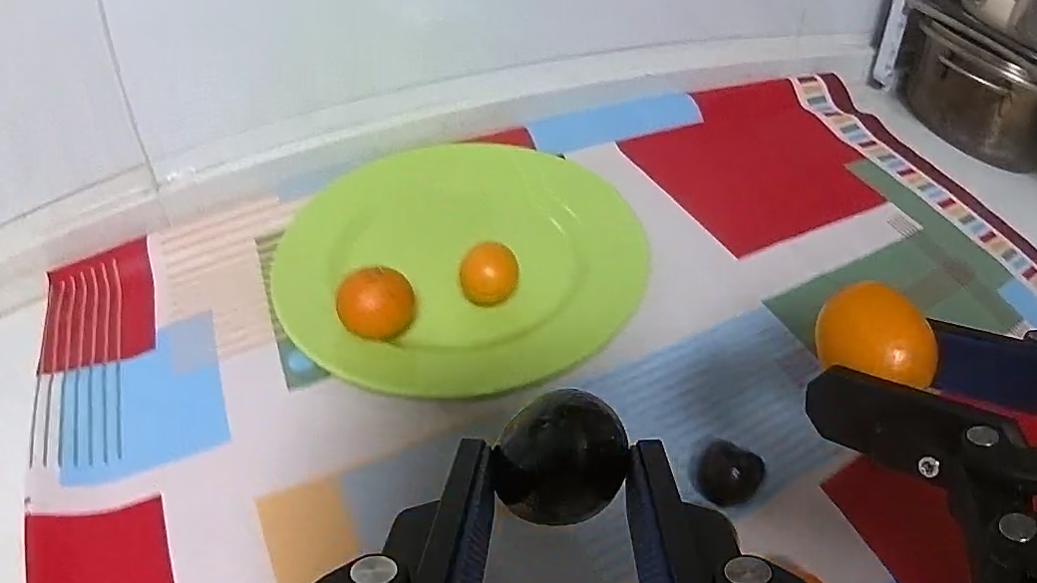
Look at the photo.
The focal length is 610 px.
[request] Would you say the dark round fruit near (563, 450) is closer to the viewer than the green plate near (414, 212), or farther from the viewer?
[reply] closer
[request] Which vertical direction in the frame gets the dark round fruit near (563, 450) over to the green plate near (414, 212)?
[reply] up
[request] Is the dark round fruit near (563, 450) under 5 centimetres across?
[reply] yep
